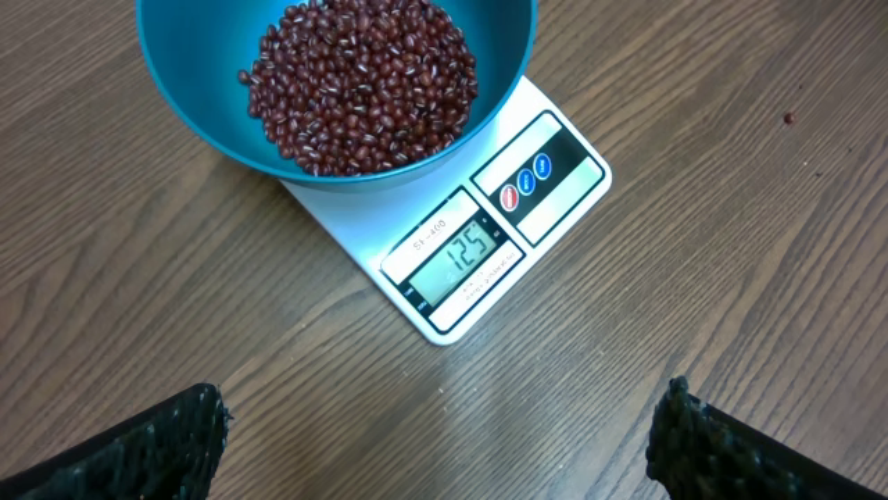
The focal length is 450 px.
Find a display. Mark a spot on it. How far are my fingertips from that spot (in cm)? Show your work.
Where the fingertips would meet: pixel (441, 411), depth ≈ 9.5 cm
Display: pixel (464, 252), depth ≈ 26.0 cm
Ahead = object depth − fingertip depth = 26.0 − 9.5 = 16.5 cm
Right of the fingertips ≈ 1.1 cm
Down from the fingertips ≈ -3.4 cm
Straight-line distance = √(ahead² + right² + down²) = √(16.5² + 1.1² + (-3.4)²) = 16.9 cm
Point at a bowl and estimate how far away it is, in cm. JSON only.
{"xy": [199, 34], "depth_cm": 21.4}
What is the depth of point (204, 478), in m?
0.09
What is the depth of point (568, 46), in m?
0.31
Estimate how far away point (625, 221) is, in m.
0.29
